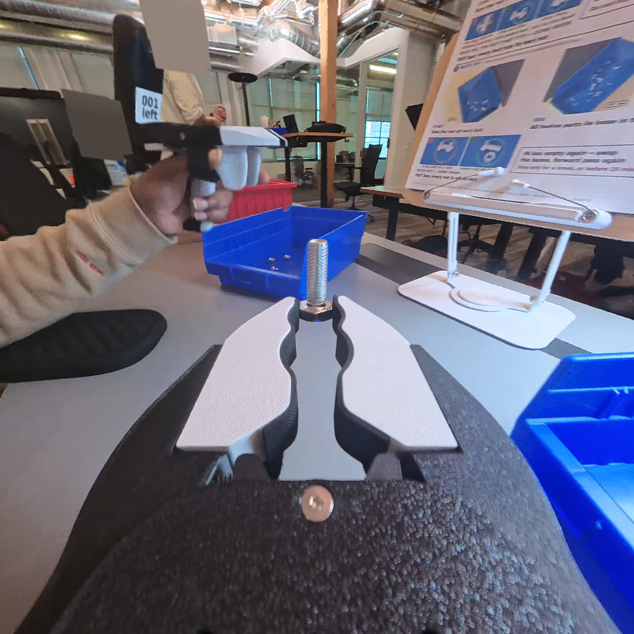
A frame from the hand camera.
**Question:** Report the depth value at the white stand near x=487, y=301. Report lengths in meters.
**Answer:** Around 0.424 meters.

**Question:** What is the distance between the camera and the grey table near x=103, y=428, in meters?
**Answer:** Around 0.245 meters.

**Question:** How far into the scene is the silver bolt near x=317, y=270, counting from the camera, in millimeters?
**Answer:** Around 123 millimeters.

